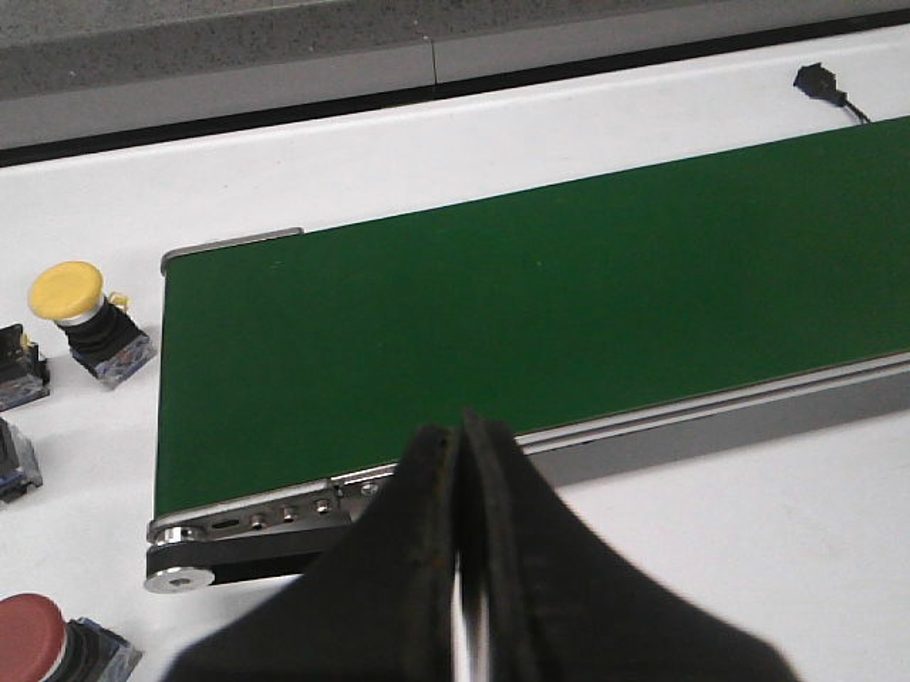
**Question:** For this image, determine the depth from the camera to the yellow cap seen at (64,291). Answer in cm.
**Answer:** Its depth is about 36.9 cm.

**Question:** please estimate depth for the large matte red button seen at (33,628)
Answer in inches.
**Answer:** It's about 10.6 in away.

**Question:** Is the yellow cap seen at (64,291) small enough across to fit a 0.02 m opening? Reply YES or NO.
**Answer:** NO

